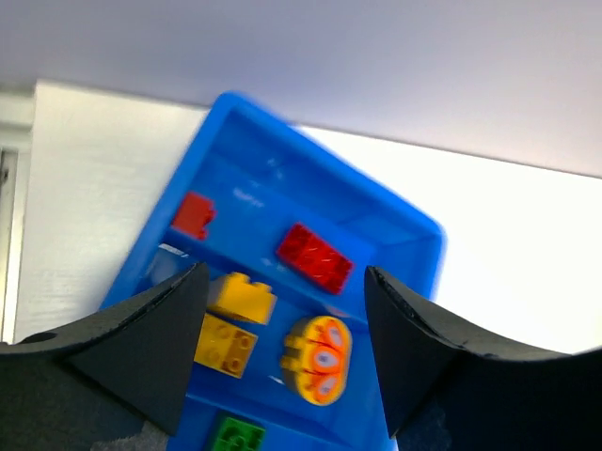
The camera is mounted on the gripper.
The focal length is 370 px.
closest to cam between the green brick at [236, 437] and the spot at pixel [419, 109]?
the green brick at [236, 437]
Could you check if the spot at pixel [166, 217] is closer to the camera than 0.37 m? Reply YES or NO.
YES
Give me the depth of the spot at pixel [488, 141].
approx. 40.9 cm
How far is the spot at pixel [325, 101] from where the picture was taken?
approx. 31.1 cm
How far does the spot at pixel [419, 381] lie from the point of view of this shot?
approx. 8.3 cm
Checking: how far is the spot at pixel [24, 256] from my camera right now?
approx. 23.7 cm
